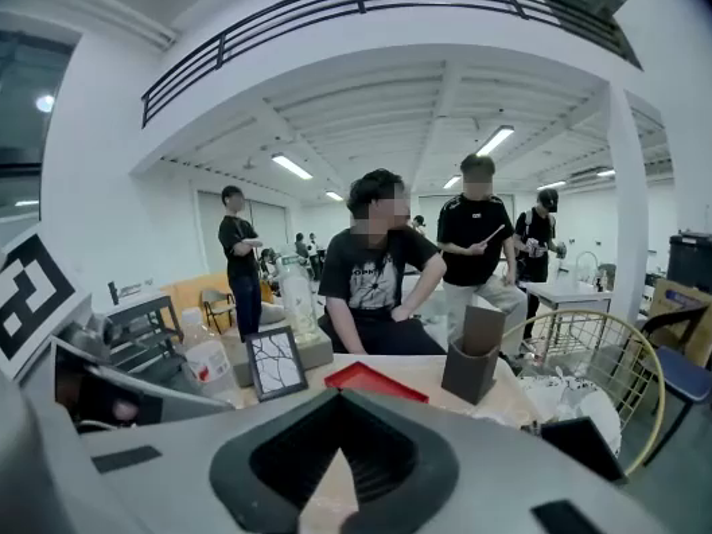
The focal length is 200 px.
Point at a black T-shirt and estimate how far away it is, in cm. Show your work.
Position in the image: (377, 279)
Edge pixels: (334, 238), (400, 286)
Apparent size = √((400 − 334)² + (286 − 238)²) = 82 px
Actual size ≈ 35.6 cm
Distance = focal length × actual size ÷ apparent size = 200 × 35.6 ÷ 82 = 86.8 cm
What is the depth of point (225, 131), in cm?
190.2
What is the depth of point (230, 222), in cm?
157.8
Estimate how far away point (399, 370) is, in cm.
43.2
